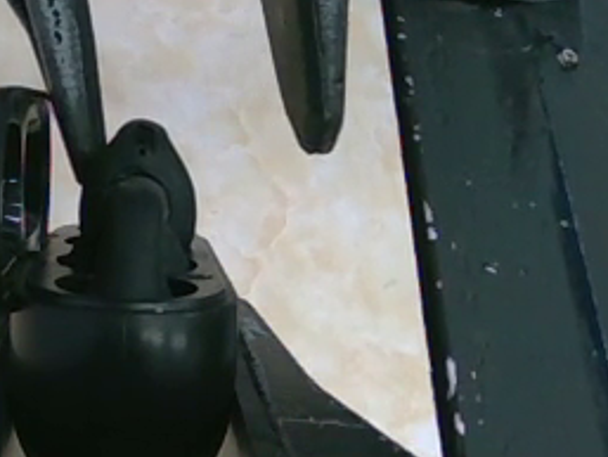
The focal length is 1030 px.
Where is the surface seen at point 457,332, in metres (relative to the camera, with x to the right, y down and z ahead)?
(0.053, 0.037, 0.387)

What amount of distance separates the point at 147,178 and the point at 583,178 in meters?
0.353

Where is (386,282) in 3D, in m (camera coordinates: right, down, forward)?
(0.028, 0.020, 0.391)

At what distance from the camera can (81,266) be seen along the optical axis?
107mm

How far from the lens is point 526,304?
0.405 metres

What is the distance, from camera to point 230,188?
1.275 ft

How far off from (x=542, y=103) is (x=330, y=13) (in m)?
0.342

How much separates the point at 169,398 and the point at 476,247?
0.321m

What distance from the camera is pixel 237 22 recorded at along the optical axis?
0.434 metres

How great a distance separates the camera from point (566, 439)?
380 millimetres

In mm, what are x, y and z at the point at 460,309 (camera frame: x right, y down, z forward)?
(55, 29, 394)

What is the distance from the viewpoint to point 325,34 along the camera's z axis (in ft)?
0.455

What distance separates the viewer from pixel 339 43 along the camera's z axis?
0.462 feet

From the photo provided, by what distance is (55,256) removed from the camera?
4.34 inches

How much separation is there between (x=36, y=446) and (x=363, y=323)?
280 mm

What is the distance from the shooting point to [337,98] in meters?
0.144
